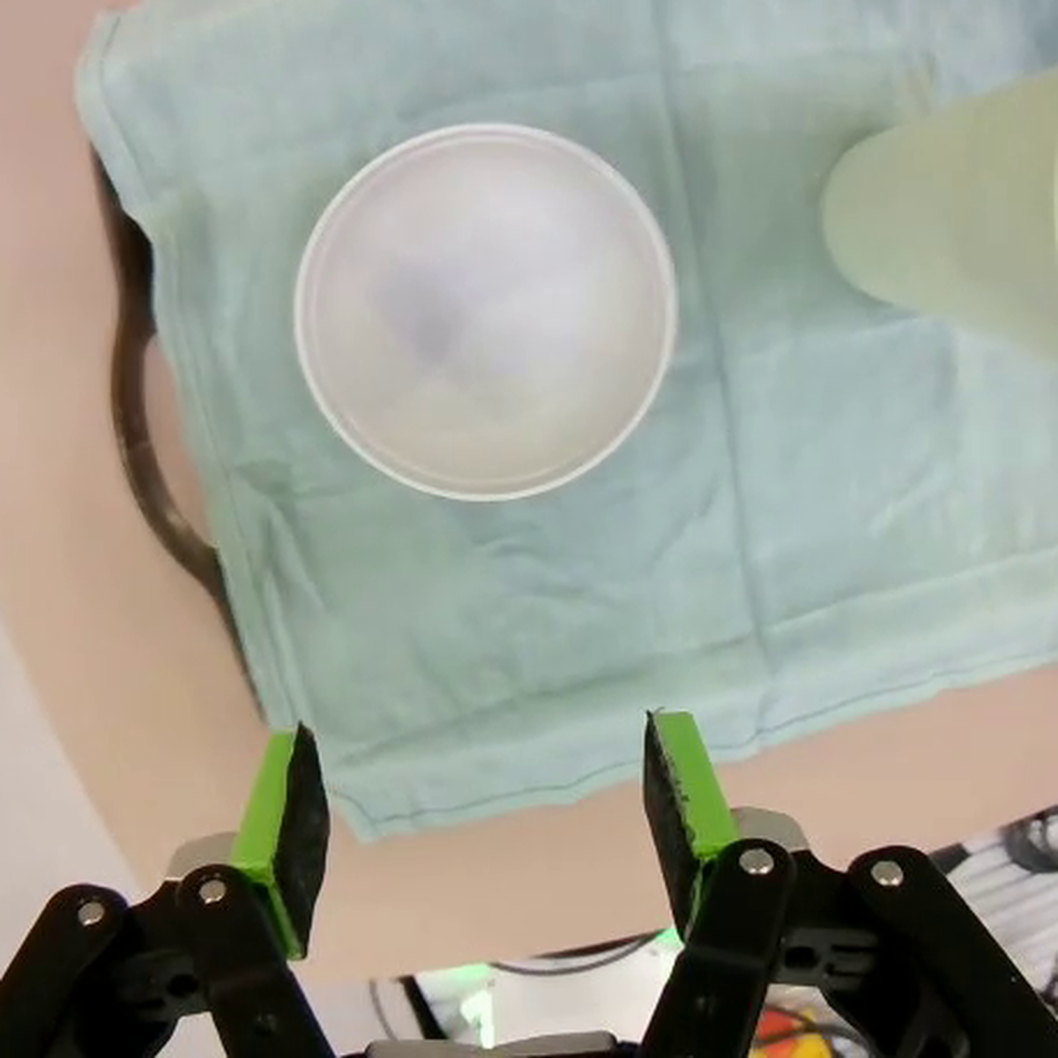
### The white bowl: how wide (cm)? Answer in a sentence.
The width across the white bowl works out to 11.9 centimeters.

